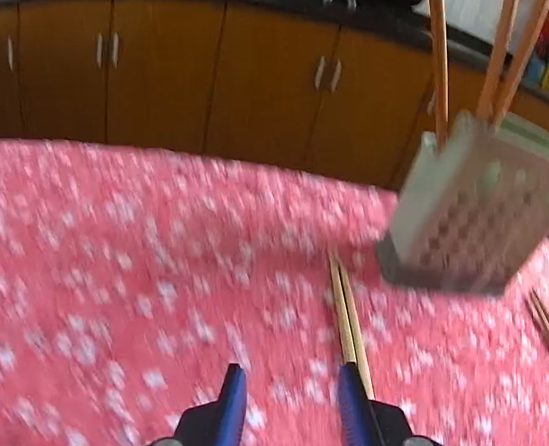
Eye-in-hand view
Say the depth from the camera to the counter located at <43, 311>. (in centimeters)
20.1
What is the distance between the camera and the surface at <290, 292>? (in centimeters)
25.9
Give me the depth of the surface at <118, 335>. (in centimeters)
20.2
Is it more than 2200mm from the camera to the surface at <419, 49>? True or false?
false
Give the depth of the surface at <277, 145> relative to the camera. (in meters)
1.430
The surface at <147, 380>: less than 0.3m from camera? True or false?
true
